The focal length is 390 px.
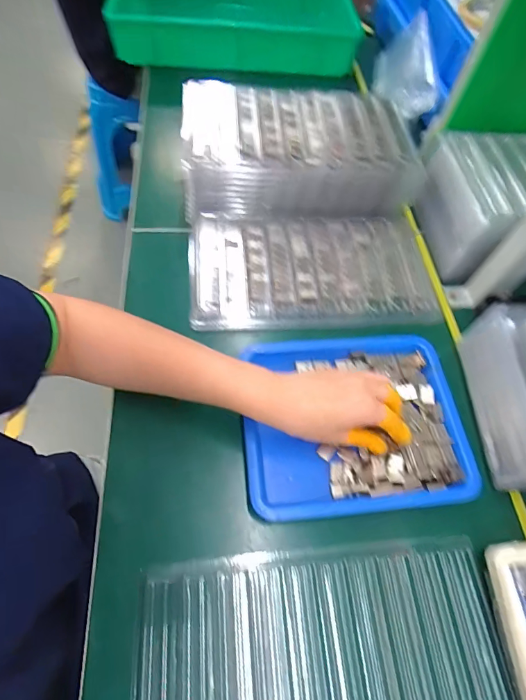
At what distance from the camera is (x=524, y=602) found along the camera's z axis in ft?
1.026

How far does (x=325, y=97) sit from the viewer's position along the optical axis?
515mm

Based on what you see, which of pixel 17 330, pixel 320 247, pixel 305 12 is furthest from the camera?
pixel 305 12

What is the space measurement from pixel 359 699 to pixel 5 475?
31.1 cm

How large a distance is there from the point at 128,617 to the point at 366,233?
48.8 cm

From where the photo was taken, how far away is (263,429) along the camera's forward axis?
0.396m

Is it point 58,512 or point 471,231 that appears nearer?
point 58,512

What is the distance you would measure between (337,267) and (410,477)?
0.257m

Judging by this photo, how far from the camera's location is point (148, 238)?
0.513 m

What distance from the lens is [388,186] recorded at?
0.522 metres

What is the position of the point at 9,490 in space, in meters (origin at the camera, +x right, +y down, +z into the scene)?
(-0.154, 0.085, 0.239)

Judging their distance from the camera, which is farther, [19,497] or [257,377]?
[257,377]

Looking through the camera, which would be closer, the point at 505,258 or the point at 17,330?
the point at 17,330

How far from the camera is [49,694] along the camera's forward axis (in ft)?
0.845

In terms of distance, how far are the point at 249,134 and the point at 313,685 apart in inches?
22.25

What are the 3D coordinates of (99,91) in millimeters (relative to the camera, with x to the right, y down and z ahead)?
(-488, -774, 1178)

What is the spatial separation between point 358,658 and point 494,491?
0.203 metres

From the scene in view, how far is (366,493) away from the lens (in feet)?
1.186

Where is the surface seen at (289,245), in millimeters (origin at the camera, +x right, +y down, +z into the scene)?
(34, -132, 498)

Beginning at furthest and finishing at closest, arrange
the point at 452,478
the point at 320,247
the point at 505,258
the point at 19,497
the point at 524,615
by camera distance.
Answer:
the point at 320,247 > the point at 505,258 > the point at 452,478 > the point at 524,615 > the point at 19,497

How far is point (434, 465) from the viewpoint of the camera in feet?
1.248

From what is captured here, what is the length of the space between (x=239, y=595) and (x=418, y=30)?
2.642 ft

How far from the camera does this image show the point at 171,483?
368mm
